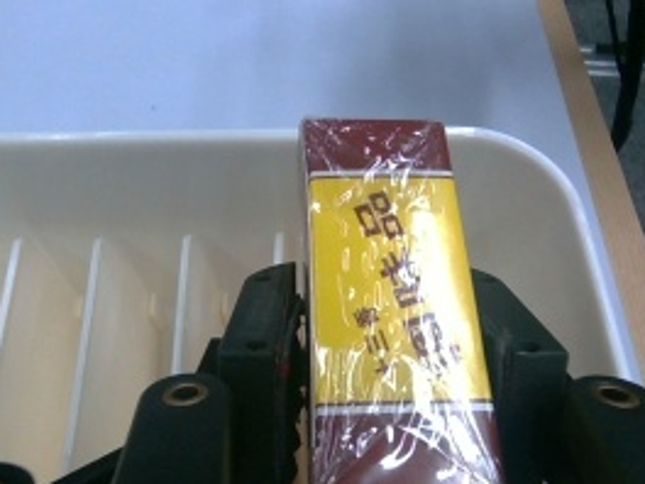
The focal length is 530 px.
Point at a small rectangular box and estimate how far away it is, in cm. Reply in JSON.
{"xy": [401, 314], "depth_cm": 6.3}
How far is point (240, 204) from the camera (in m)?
0.145
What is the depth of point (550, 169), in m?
0.125
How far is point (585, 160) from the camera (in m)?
0.255
